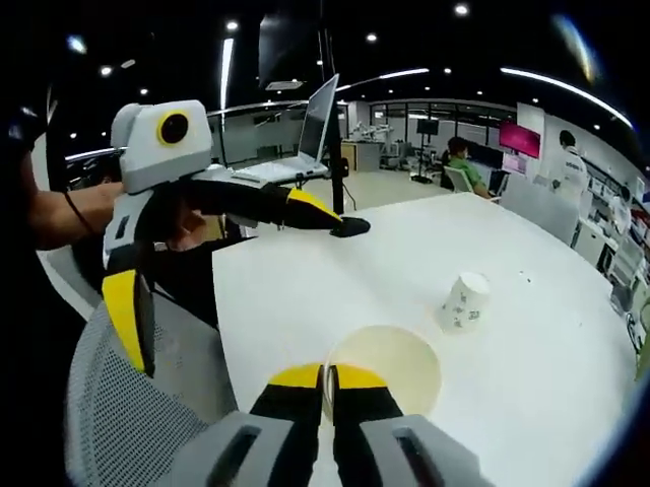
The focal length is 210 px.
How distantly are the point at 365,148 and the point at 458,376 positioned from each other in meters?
4.875

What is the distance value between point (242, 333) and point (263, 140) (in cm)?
578.0

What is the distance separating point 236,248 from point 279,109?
5716 millimetres

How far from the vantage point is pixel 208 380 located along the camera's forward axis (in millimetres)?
214

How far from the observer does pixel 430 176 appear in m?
4.054

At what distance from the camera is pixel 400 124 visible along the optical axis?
174.36 inches

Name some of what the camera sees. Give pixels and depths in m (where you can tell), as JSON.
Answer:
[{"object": "lone cup", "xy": [464, 301], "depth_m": 0.231}, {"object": "laptop", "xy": [305, 132]}]

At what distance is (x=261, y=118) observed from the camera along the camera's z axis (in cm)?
453.9

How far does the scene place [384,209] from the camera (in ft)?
2.210

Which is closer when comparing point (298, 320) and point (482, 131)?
point (298, 320)

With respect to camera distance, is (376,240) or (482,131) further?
(482,131)

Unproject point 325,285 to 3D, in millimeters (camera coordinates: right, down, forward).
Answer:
(0, 43, 372)

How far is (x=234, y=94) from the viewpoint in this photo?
12.470 ft

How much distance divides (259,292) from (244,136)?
5827 mm

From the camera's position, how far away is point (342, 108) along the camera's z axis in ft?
15.248

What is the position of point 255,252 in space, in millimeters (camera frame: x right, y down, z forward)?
(-163, -21, 482)

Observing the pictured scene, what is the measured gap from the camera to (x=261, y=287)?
1.228ft

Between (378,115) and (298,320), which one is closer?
(298,320)
